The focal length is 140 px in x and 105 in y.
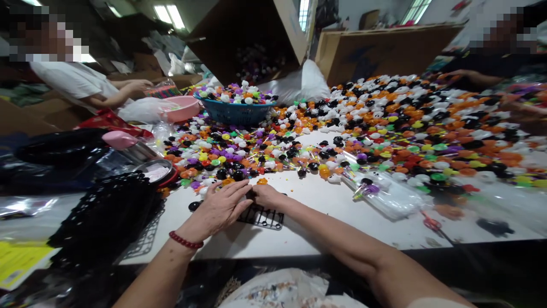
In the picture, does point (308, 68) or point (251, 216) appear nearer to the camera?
point (251, 216)

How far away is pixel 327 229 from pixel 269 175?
0.278m

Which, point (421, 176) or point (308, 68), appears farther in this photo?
point (308, 68)

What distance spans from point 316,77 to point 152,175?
103.3 cm

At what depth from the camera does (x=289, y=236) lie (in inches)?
13.66

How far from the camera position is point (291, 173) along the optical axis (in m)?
0.512

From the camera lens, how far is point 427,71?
5.609 ft

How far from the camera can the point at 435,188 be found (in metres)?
0.410

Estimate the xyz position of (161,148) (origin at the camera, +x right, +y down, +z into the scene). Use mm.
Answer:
(-504, -36, 632)

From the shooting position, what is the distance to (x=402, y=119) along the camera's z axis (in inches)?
21.91

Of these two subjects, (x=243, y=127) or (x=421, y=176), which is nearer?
(x=421, y=176)

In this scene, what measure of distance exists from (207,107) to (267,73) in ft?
2.052

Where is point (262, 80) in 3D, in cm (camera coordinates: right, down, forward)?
(-4.6, -69.1, 95.1)

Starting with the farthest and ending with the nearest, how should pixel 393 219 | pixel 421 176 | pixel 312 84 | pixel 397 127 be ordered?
pixel 312 84 → pixel 397 127 → pixel 421 176 → pixel 393 219

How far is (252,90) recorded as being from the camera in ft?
2.002

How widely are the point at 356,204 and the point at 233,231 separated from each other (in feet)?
1.203

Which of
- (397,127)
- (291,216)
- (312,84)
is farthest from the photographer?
(312,84)

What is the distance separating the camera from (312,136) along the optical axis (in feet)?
2.250

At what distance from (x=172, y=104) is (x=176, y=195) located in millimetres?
695

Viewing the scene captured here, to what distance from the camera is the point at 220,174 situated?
391 mm

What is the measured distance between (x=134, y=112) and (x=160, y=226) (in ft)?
2.396

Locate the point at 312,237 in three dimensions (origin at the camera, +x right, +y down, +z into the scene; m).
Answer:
(0.094, 0.240, 0.296)

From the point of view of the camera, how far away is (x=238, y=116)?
601 millimetres
